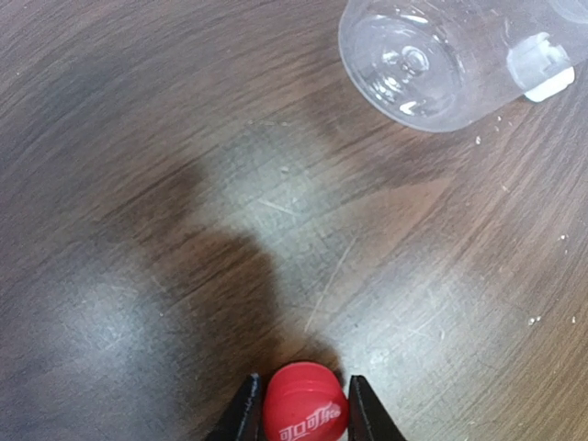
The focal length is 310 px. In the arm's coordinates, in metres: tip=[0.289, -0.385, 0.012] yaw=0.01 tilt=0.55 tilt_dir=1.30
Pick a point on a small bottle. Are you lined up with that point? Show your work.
Small bottle: at (437, 63)
Going straight down, the gripper lands at: (305, 389)
Gap right in the picture ≈ 0.059 m
Gap up in the picture ≈ 0.128 m
Picture right, in the arm's axes = (cos(yaw), sin(yaw)) = (cos(0.01), sin(0.01)) = (1.000, 0.010)
Picture up, in the arm's axes = (-sin(yaw), cos(yaw)) = (-0.010, 1.000)
Move = gap right * picture right + gap up * picture up = 0.059 * (1.000, 0.010) + 0.128 * (-0.010, 1.000) = (0.058, 0.129) m
Goal = tip + move = (0.289, -0.385) + (0.058, 0.129) = (0.347, -0.256) m
Length of the move = sqrt(0.058^2 + 0.129^2) = 0.141 m
Lined up (within 0.02 m)? 0.141 >= 0.02, so no
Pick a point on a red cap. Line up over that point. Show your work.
Red cap: at (305, 404)
Going straight down, the gripper lands at: (305, 389)
Gap right in the picture ≈ -0.002 m
Gap up in the picture ≈ 0.000 m
Picture right, in the arm's axes = (cos(yaw), sin(yaw)) = (cos(0.01), sin(0.01)) = (1.000, 0.010)
Picture up, in the arm's axes = (-sin(yaw), cos(yaw)) = (-0.010, 1.000)
Move = gap right * picture right + gap up * picture up = -0.002 * (1.000, 0.010) + 0.000 * (-0.010, 1.000) = (-0.002, 0.000) m
Goal = tip + move = (0.289, -0.385) + (-0.002, 0.000) = (0.287, -0.385) m
Length of the move = sqrt((-0.002)^2 + 0.000^2) = 0.002 m
Already lined up (within 0.02 m)? 0.002 < 0.02, so yes
